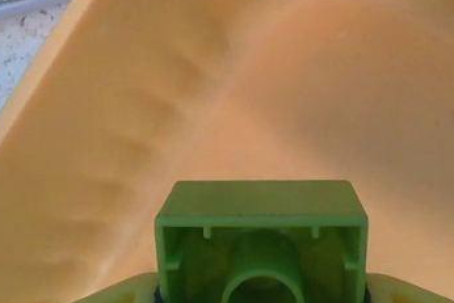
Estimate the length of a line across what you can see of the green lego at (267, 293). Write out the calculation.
Physical span ≈ 3.1 cm
Edges: (162, 293), (362, 293)
Span in the image = 362 - 162 = 200 px
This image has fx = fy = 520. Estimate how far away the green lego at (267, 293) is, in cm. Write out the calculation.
Depth = focal length · physical span / span in the image = 520 · 3.1 / 200 = 8.1 cm
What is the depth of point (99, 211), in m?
0.167
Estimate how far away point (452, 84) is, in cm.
15.5
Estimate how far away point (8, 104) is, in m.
0.122
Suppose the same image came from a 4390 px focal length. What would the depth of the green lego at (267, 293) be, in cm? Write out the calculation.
Depth = focal length · physical span / span in the image = 4390 · 3.1 / 200 = 68.0 cm
